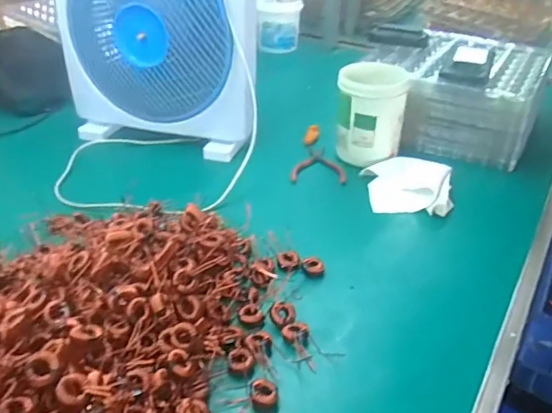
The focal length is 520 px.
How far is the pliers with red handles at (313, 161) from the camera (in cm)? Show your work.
Opposite edges: (290, 174), (346, 176)
Real size ≈ 9.0 cm
Apparent size = √((346 - 290)² + (176 - 174)²) = 56 px
Distance = focal length × real size / apparent size = 520 × 9.0 / 56 = 83.6 cm
